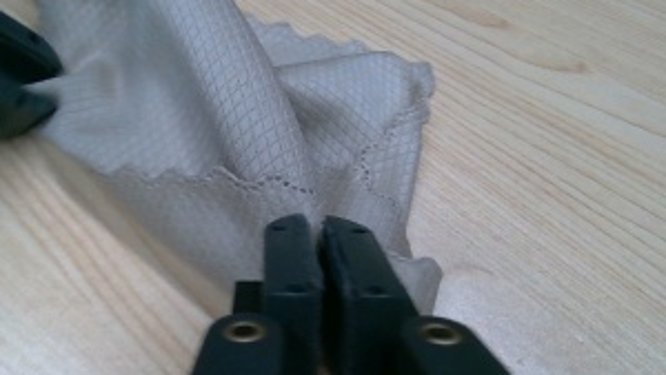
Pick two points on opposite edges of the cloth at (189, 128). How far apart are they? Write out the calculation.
Actual size: about 11.5 cm
Opposite edges: (56, 114), (418, 153)
Apparent size = sqrt((418 - 56)^2 + (153 - 114)^2) = 364 px
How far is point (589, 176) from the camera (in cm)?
15.5
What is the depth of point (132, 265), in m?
0.14
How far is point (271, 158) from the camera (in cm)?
11.9
